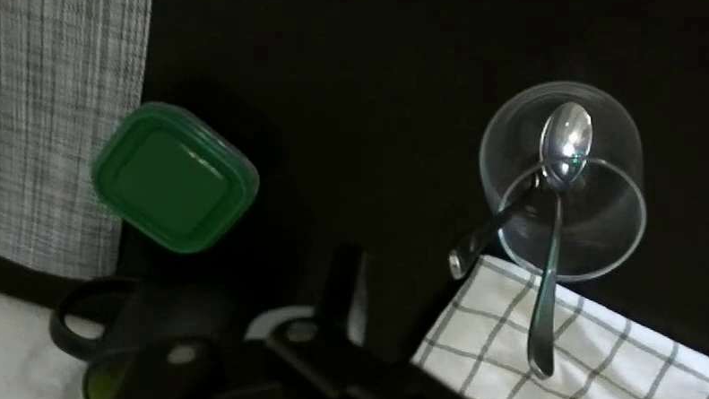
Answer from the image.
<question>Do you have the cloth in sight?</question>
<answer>Yes.</answer>
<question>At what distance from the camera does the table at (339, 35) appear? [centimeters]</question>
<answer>39.2 cm.</answer>
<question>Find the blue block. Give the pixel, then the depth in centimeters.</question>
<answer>Not in frame.</answer>
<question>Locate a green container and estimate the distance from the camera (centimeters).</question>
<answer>(173, 178), 41.1 cm</answer>
